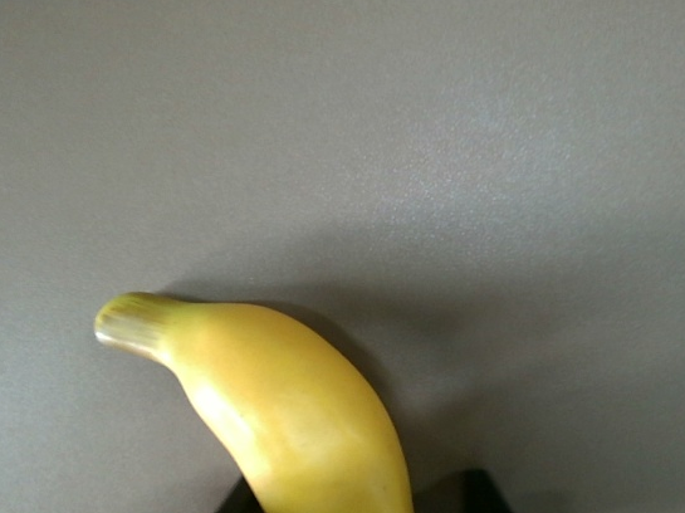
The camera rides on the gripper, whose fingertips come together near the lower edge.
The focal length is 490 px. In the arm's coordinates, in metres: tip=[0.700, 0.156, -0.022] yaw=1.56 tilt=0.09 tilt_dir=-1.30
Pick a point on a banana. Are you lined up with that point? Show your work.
Banana: at (307, 439)
Spot straight below the gripper: (368, 490)
Error right in the picture: about -0.007 m
Error up in the picture: about 0.035 m
Picture right, in the arm's axes = (cos(yaw), sin(yaw)) = (cos(1.56), sin(1.56)) = (0.011, 1.000)
Picture up, in the arm's axes = (-sin(yaw), cos(yaw)) = (-1.000, 0.011)
Move = error right * picture right + error up * picture up = -0.007 * (0.011, 1.000) + 0.035 * (-1.000, 0.011) = (-0.035, -0.007) m
Target = tip + move = (0.700, 0.156) + (-0.035, -0.007) = (0.665, 0.149) m
Distance to move = sqrt((-0.035)^2 + (-0.007)^2) = 0.036 m
Lined up (within 0.02 m)? 0.036 >= 0.02, so no
